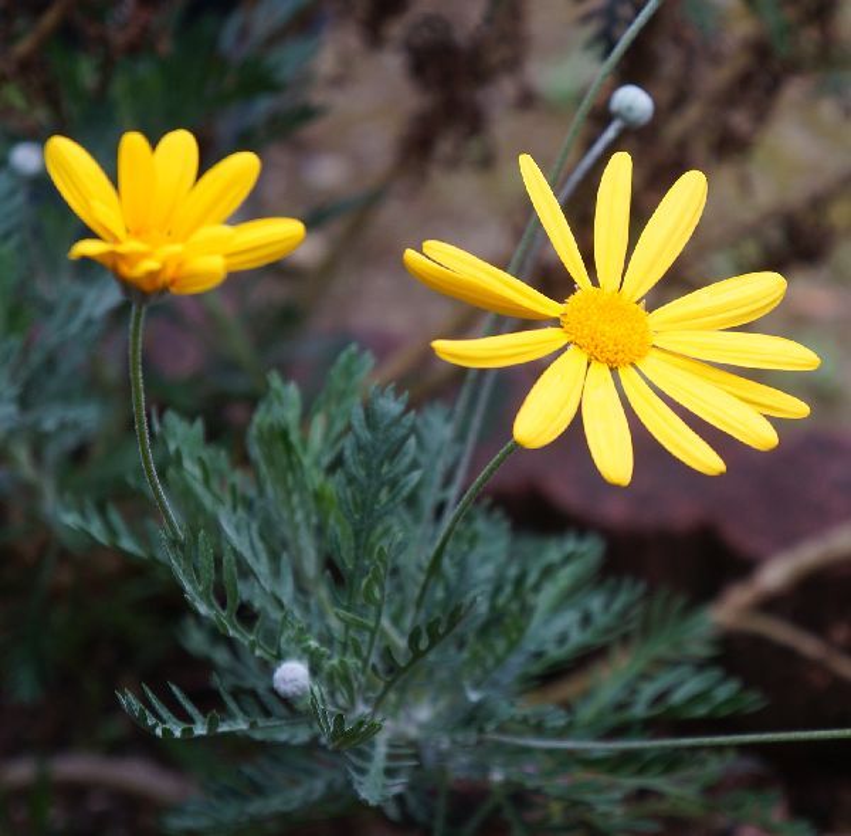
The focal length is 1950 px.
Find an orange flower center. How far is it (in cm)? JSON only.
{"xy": [607, 327], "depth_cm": 25.3}
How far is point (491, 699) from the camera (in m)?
0.30
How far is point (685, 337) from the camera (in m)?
0.26
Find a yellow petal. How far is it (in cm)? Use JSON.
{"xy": [739, 349], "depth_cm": 25.5}
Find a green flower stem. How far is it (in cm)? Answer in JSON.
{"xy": [518, 268], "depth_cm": 28.1}
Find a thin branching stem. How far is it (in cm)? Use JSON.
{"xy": [143, 420], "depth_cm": 23.7}
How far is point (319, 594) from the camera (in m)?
0.30
